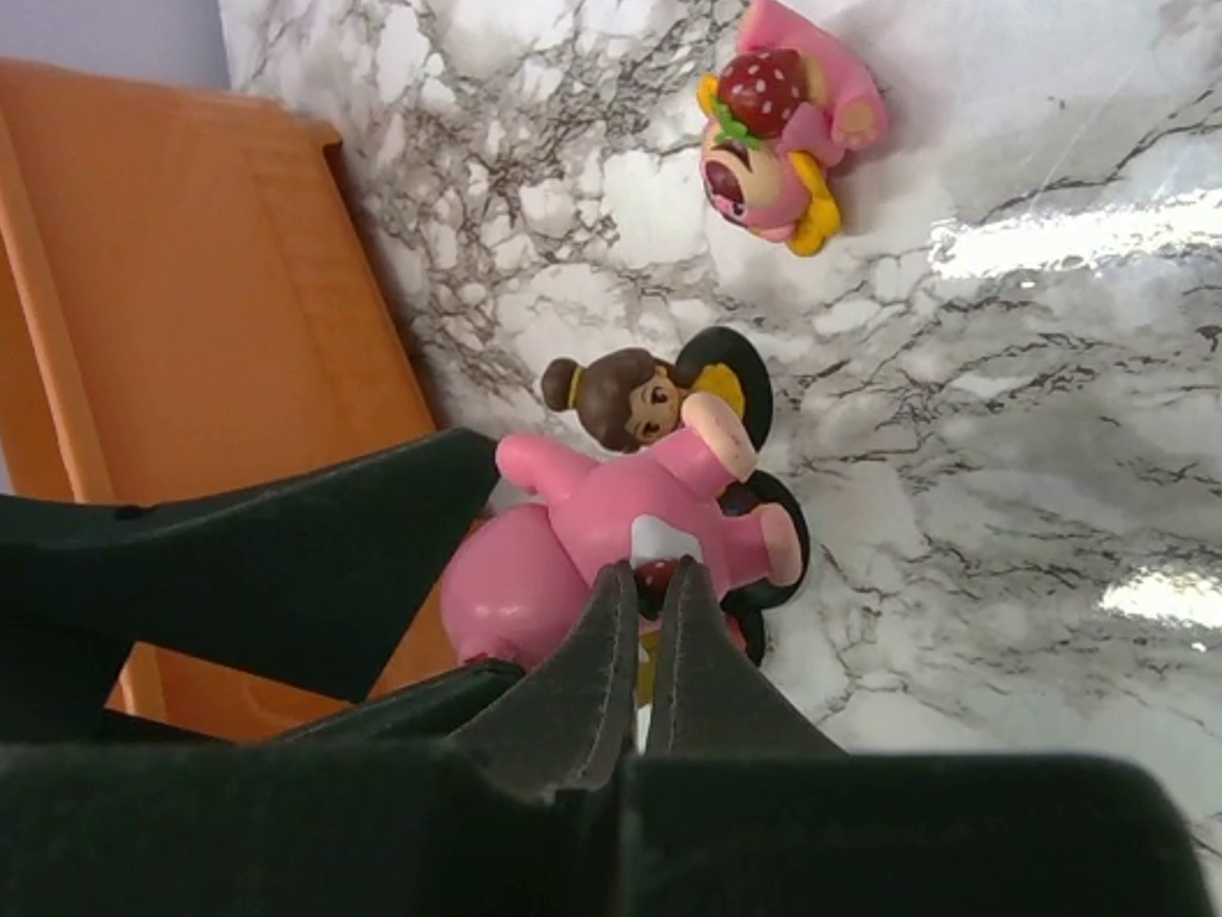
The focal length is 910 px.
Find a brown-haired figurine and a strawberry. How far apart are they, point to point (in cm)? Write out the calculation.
Brown-haired figurine: at (628, 394), depth: about 26.7 cm
Strawberry: at (762, 86), depth: about 22.2 cm
Offset in the image plane: about 8.1 cm
Depth offset = 26.7 - 22.2 = 4.5 cm
Straight-line distance = sqrt(offset in the image plane^2 + depth offset^2) = sqrt(8.1^2 + 4.5^2) = 9.3 cm
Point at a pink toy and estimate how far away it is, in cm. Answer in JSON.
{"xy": [514, 589], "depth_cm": 15.6}
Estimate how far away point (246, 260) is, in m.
0.421
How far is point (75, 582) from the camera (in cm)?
18.6
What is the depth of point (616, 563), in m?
0.148
